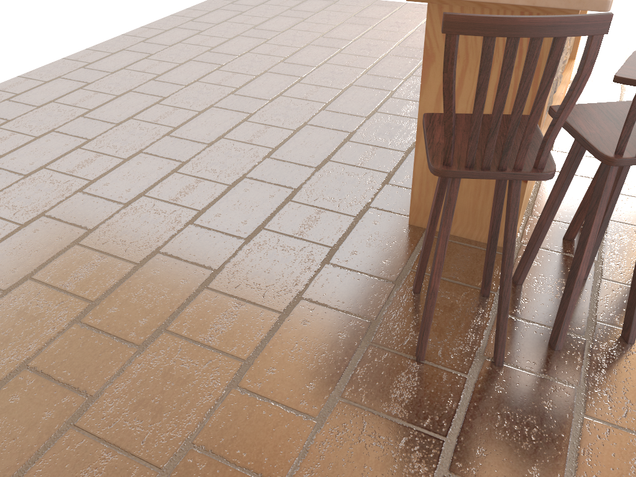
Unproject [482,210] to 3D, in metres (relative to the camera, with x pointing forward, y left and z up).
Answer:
(2.69, -0.80, 0.14)

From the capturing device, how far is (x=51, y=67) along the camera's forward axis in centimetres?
509

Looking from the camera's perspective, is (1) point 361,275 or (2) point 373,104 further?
(2) point 373,104

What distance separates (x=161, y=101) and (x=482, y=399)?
11.2ft

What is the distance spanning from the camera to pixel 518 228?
277cm

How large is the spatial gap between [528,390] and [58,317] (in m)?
1.98

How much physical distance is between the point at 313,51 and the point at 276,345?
372 cm

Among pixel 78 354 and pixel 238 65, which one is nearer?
pixel 78 354

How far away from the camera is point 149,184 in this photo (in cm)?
334

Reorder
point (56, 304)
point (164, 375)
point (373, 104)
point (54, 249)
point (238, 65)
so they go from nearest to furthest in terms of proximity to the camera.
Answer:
point (164, 375) → point (56, 304) → point (54, 249) → point (373, 104) → point (238, 65)

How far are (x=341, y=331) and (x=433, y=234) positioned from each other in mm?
558

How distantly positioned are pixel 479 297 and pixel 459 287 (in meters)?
0.10

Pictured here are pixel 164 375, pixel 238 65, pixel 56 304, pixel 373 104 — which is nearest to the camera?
pixel 164 375

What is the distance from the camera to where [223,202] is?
3.15m

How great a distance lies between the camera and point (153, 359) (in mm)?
2223

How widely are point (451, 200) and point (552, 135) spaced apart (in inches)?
14.9

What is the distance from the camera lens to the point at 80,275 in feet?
8.73

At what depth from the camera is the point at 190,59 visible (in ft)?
17.0

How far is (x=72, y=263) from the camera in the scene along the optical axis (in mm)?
2737

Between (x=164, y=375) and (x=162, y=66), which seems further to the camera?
(x=162, y=66)

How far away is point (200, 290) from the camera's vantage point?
255cm

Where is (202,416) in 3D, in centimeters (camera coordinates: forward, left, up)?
(200, 42, -65)

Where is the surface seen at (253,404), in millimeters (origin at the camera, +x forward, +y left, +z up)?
(2037, 240, -612)
